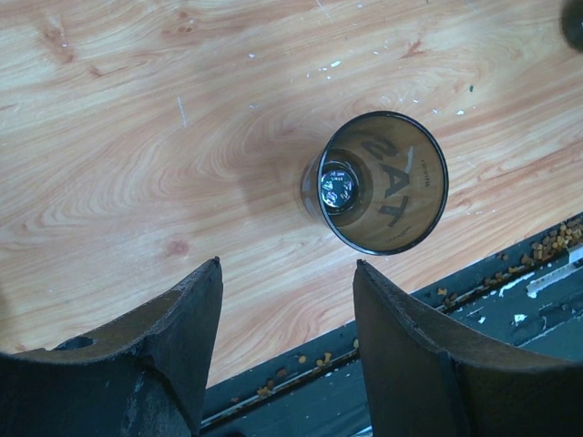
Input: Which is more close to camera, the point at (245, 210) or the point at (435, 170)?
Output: the point at (435, 170)
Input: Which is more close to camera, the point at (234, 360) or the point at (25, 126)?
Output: the point at (25, 126)
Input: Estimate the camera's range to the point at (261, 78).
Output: 12.4 inches
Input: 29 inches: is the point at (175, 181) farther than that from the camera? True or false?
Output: false
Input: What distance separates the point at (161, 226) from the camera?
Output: 11.9 inches
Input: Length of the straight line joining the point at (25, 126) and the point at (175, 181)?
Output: 4.3 inches
